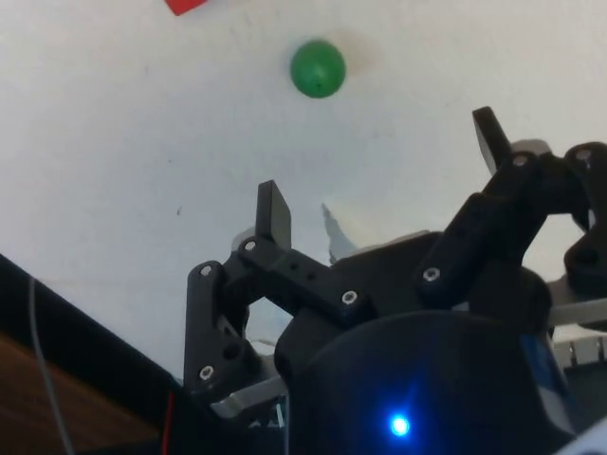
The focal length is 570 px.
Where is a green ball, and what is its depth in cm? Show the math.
Pixel: (319, 63)
Opposite edges: (305, 44), (330, 95)
Span in the image = √((330 − 305)² + (95 − 44)²) = 57 px
Actual span ≈ 4.3 cm
Depth = focal length × actual span / span in the image = 570 × 4.3 / 57 = 43.0 cm
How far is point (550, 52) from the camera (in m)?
0.48
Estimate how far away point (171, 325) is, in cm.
79.8
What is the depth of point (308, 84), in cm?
45.2
